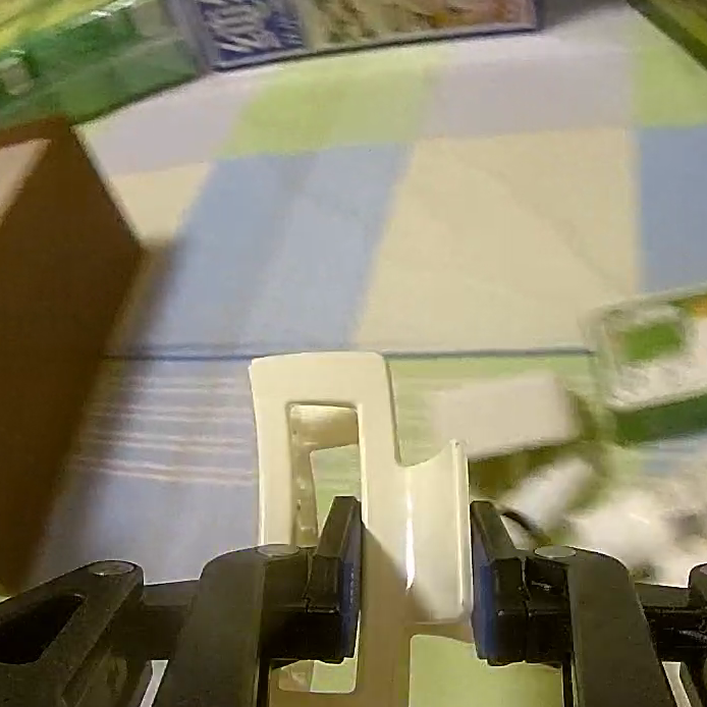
Edge to edge, how wide is the white charger block @ 507,415? Roughly is fine. 0.03 m
Please estimate the real-world length of the white charger block @ 507,415, taking its longest visible dimension. Roughly is fine. 0.06 m
distance camera the white charger block @ 507,415
Roughly is fine. 0.29 m
